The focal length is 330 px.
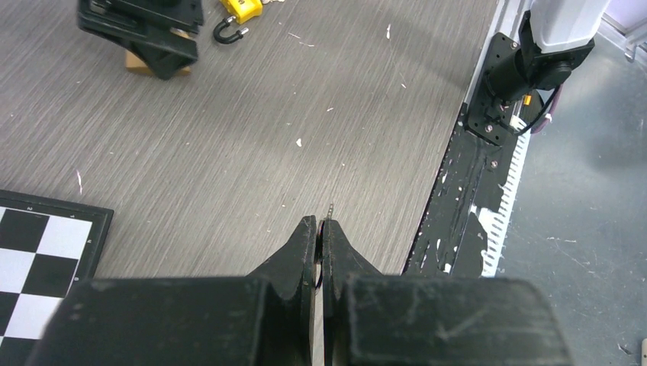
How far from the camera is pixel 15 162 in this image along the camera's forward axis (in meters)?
0.329

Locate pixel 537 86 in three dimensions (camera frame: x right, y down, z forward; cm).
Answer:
(28.8, -13.1, 44.0)

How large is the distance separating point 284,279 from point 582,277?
1.942ft

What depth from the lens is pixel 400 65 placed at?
490 mm

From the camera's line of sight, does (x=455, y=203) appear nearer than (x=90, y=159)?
No

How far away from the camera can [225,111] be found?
0.401 metres

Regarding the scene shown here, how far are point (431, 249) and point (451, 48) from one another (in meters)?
0.324

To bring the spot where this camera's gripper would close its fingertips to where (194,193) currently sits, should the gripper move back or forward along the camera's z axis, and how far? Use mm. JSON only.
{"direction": "forward", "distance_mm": 221}

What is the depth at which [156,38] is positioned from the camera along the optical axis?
30.4cm

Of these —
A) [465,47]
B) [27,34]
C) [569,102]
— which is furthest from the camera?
[569,102]

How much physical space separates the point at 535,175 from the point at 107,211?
1.902 ft

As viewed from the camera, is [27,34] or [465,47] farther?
[465,47]

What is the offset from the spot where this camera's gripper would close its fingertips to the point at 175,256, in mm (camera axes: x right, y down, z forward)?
(-156, 60, 202)

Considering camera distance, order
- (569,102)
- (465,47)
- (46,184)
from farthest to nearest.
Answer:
(569,102), (465,47), (46,184)

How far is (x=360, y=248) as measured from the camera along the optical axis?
411 millimetres

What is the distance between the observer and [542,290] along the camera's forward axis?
0.470 metres

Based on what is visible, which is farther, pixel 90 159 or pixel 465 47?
pixel 465 47

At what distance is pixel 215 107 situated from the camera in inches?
15.69

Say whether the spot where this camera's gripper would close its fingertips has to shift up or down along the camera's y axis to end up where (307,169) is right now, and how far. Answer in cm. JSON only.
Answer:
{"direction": "up", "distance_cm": 3.6}

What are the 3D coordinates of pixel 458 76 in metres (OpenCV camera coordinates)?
(0.212, -0.169, 0.517)

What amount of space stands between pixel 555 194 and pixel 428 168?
22.8 centimetres

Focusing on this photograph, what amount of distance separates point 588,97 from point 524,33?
0.273 meters

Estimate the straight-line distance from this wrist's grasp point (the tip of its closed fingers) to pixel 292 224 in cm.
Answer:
24.9

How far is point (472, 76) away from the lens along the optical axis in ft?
1.727

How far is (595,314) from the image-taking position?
487mm

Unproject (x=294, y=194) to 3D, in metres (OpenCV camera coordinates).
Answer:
(-0.035, 0.012, 0.403)

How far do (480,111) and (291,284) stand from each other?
51.1 cm
